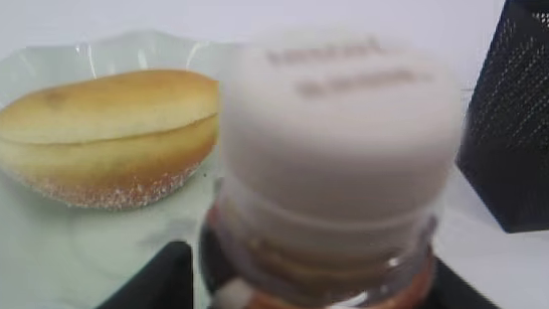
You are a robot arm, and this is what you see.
In this picture, the golden bread roll near (104,135) is left of the gripper or right?
Answer:
Left
How much left-right adjustment before the fingers are lined up with the pale green wavy plate near (22,263) in cm?
Answer:
12.1 cm left
Distance of the black pen holder box near (540,116) from the gripper fingertips in cm?
Answer:
~18.5 cm
Range to the pale green wavy plate near (22,263) in cm?
Answer:
~22.4 cm
